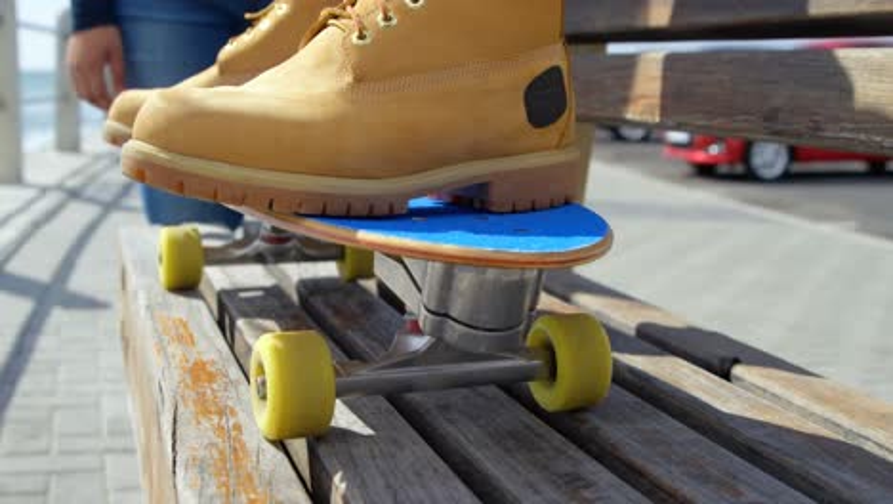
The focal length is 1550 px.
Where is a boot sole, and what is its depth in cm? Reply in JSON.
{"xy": [367, 193], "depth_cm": 96.4}
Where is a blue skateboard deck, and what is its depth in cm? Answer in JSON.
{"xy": [464, 233], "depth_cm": 93.1}
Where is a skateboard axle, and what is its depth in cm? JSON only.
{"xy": [439, 369], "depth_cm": 102.5}
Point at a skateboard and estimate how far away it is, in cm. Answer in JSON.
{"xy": [445, 314], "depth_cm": 101.8}
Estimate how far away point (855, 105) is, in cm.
104.6
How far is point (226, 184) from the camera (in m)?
0.95
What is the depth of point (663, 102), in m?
1.31
